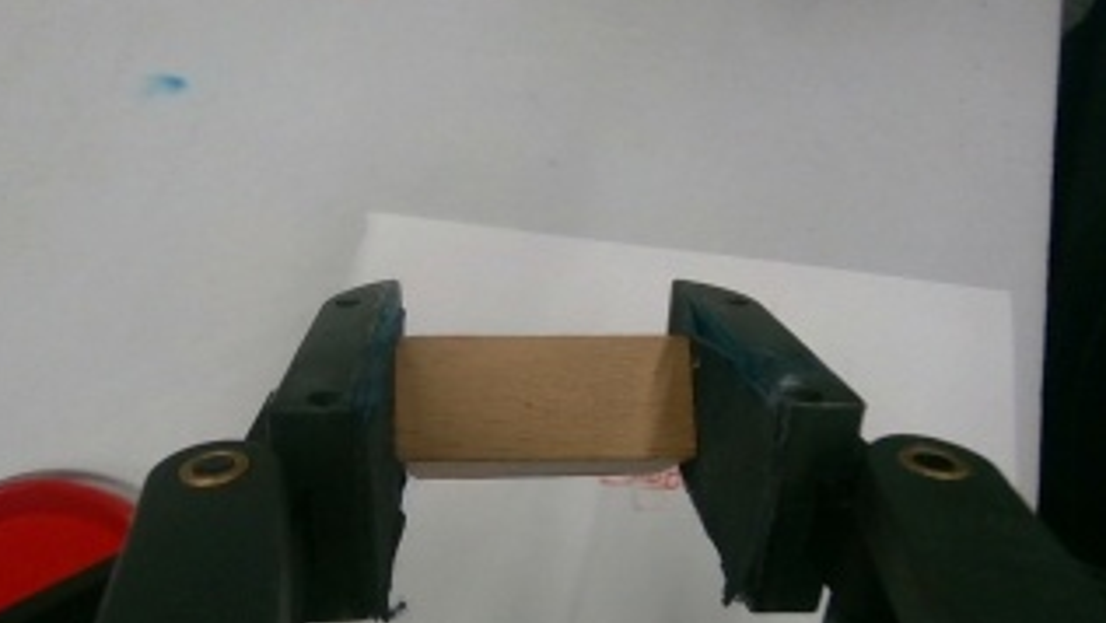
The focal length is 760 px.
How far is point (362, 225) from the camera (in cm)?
18.9
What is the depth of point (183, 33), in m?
0.217
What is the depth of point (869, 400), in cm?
16.3
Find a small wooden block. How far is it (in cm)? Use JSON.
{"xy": [516, 404], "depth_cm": 9.8}
